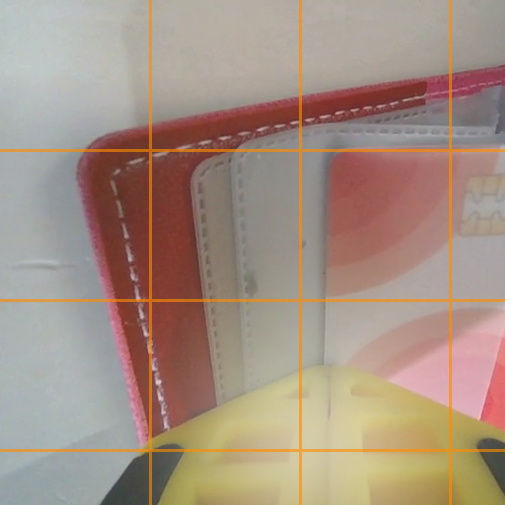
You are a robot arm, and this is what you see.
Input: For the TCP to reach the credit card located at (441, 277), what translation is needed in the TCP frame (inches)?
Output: 0.8 right, then 0.9 up, then 0.3 forward
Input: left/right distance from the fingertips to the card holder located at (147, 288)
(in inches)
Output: 1.0 left
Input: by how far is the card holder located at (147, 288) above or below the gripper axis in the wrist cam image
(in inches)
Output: 1.4 up
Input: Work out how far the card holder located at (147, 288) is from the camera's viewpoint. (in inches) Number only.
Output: 2.5
